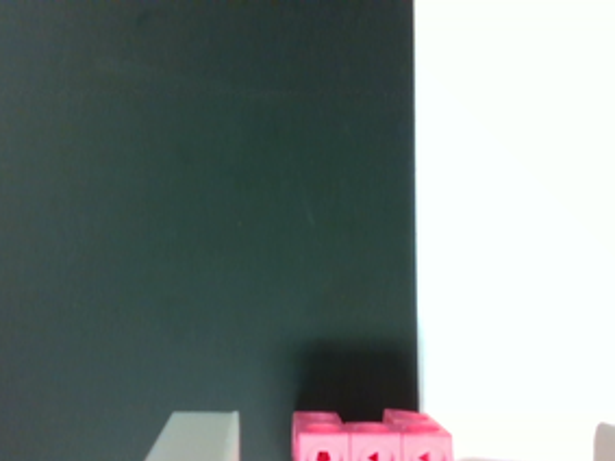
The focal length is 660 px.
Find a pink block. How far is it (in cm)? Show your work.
Location: (374, 440)
Opposite edges: (350, 454), (400, 454)
Apparent span = 400 − 350 = 50 px
True span ≈ 1.9 cm
Distance from the camera = focal length × true span ÷ apparent span = 660 × 1.9 ÷ 50 = 25.1 cm
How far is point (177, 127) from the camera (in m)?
0.296
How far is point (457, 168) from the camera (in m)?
0.298
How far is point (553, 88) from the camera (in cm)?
30.0
